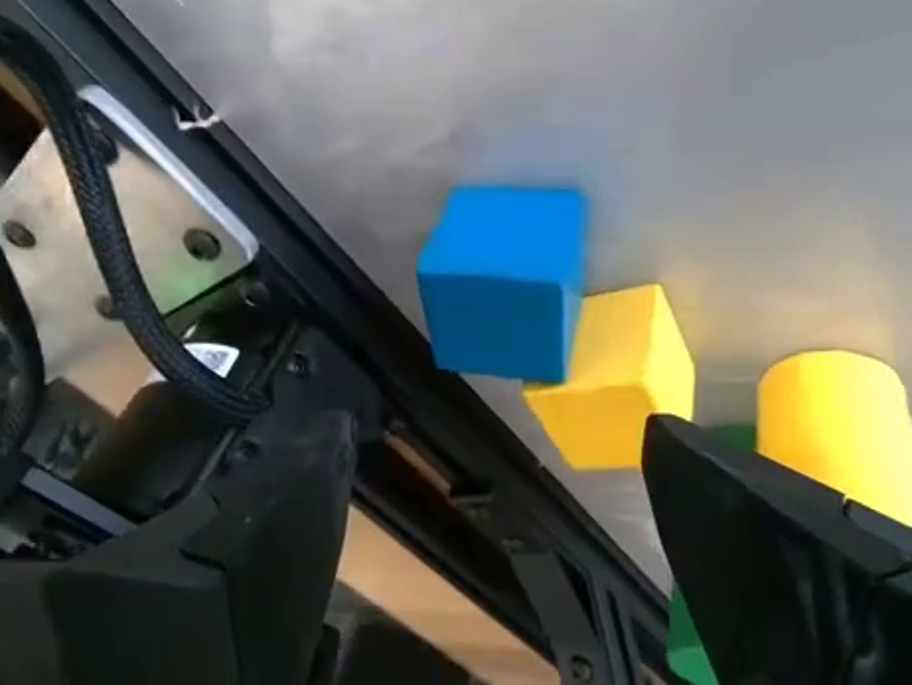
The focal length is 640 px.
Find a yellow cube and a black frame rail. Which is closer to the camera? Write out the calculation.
Yellow cube: at (618, 380), depth ~ 13.6 cm
Black frame rail: at (378, 310), depth ~ 18.0 cm
Comparison: 13.6 < 18.0
Closer to the camera: yellow cube
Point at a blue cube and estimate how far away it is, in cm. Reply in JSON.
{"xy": [504, 281], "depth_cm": 12.3}
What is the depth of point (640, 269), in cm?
14.9
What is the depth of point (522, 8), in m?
0.115
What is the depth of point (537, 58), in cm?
12.1
